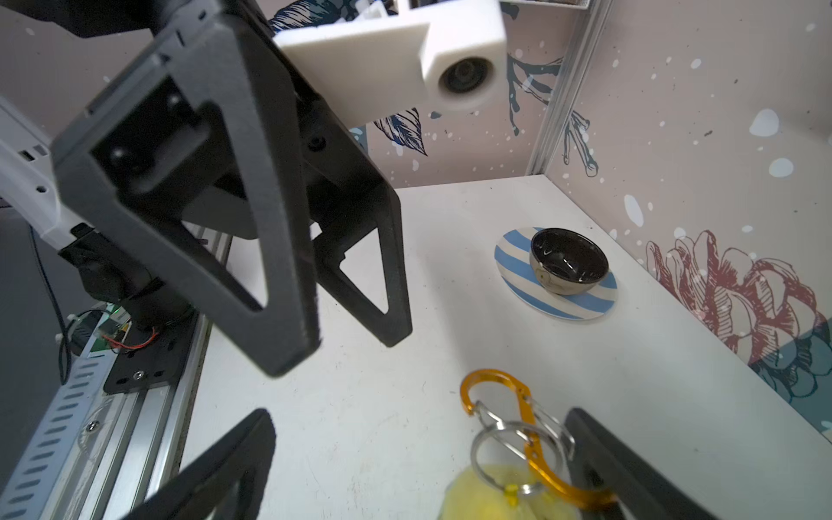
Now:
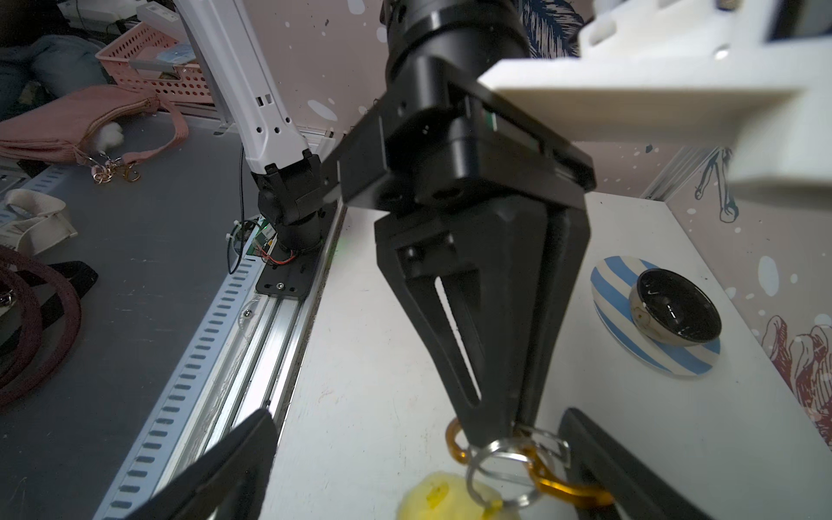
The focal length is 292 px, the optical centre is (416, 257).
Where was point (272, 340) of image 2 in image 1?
[134, 449]
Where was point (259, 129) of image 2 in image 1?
[41, 188]
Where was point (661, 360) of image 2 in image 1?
[573, 311]
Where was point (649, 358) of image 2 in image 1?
[562, 313]
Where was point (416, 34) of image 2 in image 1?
moved
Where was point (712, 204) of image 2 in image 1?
[578, 165]
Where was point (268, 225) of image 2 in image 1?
[118, 307]
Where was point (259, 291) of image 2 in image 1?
[109, 392]
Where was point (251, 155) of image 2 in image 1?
[45, 227]
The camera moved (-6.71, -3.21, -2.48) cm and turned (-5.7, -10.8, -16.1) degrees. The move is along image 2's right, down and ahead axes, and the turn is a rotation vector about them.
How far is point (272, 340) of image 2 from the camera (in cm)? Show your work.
In image 1: (134, 449)
Lens distortion: small, but non-square pixels can throw off triangulation
Depth ~ 37.8 cm
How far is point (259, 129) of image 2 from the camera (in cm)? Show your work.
In image 1: (41, 188)
Lens distortion: small
Without the rotation = (41, 188) rotated by (5.7, 10.8, 16.1) degrees = (178, 91)
Parallax in x = 178 - 259 = -81 px
Pixels from centre = 178 - 416 = -238 px
Depth = (focal length * move right - pixels from centre * move ahead) / parallax = (292 * (-6.71) - (-238) * (-2.48)) / (-81) = (-1959.32 - 590.24) / (-81) = -2549.56 / (-81) = 31.5 cm
